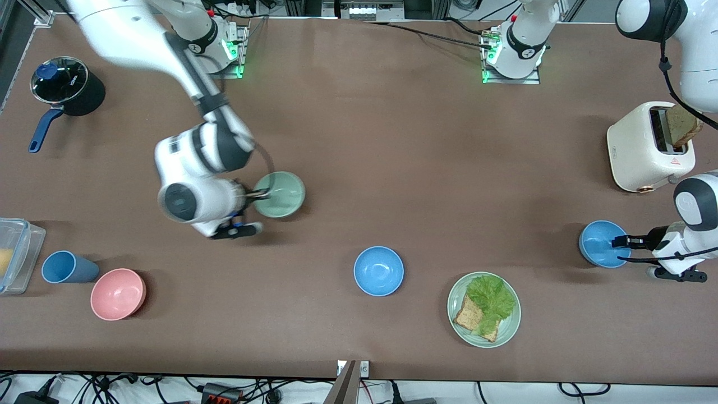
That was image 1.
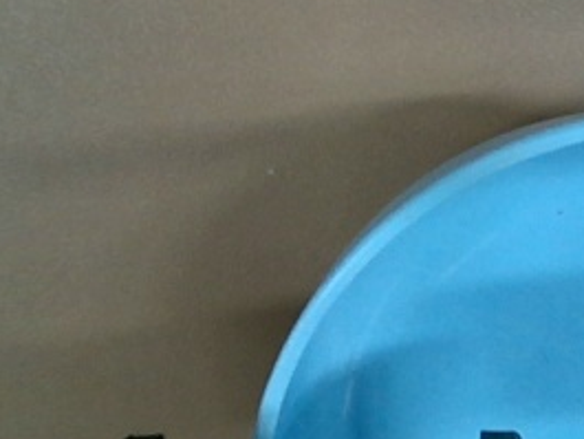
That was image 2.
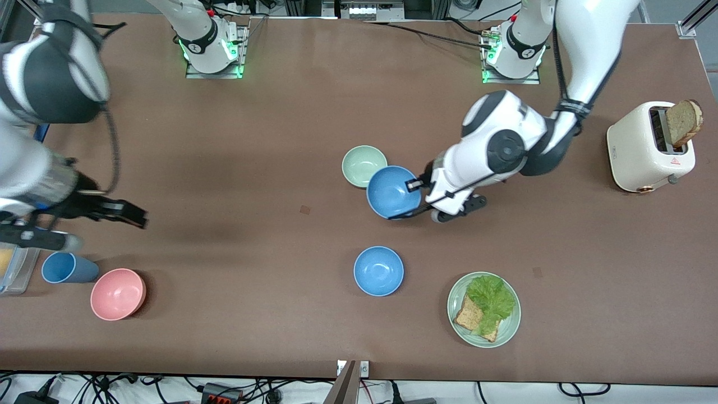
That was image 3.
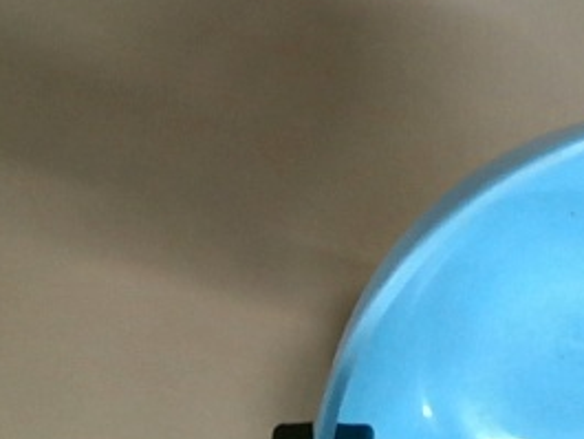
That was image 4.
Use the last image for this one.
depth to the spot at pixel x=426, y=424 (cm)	19.4
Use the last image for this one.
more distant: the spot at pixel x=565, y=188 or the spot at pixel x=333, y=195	spot at pixel x=333, y=195
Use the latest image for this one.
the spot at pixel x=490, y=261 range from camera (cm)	18.2
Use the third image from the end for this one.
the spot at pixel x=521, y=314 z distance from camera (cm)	18.5
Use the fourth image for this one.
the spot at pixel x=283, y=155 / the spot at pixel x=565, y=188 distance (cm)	18.0
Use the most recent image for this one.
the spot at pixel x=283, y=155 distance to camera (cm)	34.2
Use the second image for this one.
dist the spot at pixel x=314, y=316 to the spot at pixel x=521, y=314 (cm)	6.7
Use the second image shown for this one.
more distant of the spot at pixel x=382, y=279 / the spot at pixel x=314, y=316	spot at pixel x=382, y=279
